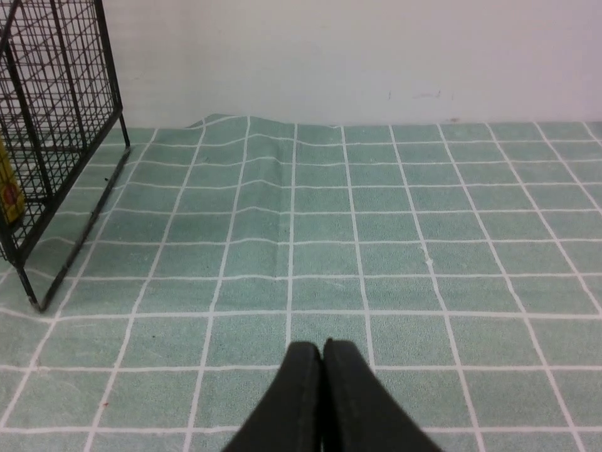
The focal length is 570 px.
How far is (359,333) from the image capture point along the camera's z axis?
34.4cm

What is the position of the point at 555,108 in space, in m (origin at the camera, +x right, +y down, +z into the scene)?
(0.256, -0.118, 0.578)

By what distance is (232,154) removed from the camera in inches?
20.70

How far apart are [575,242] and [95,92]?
41.2 cm

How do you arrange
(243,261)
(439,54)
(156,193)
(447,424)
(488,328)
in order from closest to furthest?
1. (447,424)
2. (488,328)
3. (243,261)
4. (156,193)
5. (439,54)

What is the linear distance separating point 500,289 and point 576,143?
0.784 ft

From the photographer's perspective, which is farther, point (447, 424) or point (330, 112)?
point (330, 112)

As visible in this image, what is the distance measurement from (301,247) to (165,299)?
0.103 metres

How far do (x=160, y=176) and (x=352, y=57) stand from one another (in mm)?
213

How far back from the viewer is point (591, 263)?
0.395m

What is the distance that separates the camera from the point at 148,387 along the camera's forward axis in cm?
31.4

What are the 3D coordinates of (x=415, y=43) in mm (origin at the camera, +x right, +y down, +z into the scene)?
(107, -172, 539)

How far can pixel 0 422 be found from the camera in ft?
0.979

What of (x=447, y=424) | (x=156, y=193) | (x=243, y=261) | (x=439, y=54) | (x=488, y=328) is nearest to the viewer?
(x=447, y=424)

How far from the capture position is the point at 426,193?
47.2cm

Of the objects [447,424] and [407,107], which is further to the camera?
[407,107]

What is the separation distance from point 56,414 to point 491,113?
1.564ft

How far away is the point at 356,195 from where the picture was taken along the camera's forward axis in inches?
18.50

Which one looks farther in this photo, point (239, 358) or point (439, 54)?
point (439, 54)

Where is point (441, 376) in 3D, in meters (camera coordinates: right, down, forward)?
(0.078, 0.084, 0.315)

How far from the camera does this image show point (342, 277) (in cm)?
38.5

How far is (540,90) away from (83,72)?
42.7cm

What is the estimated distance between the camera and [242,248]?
413mm
